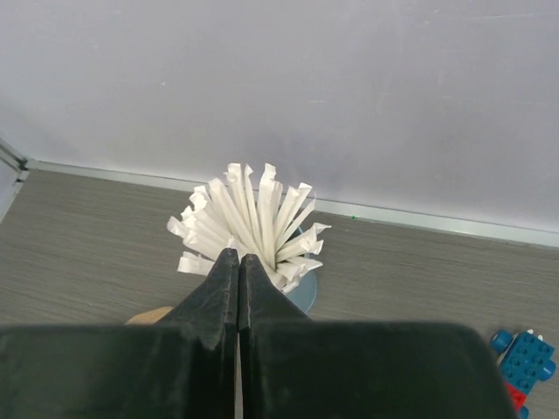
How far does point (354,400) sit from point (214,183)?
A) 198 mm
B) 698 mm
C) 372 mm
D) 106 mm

C)

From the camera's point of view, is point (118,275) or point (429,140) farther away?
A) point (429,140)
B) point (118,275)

B)

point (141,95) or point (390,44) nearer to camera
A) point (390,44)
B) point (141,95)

A)

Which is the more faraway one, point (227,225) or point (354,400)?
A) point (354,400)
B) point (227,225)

B)

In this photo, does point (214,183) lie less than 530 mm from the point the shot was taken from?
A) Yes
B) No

A)

